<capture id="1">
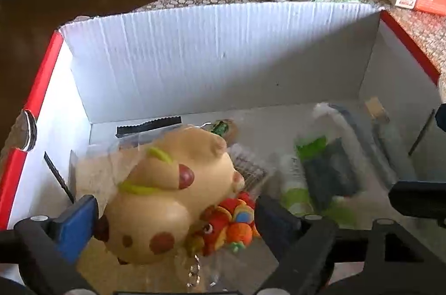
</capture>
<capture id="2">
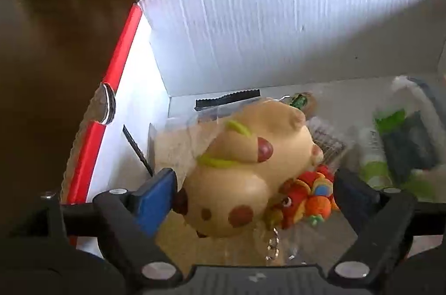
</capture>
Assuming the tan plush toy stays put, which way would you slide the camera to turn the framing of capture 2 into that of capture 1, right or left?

Right

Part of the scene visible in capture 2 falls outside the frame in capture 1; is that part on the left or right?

Left

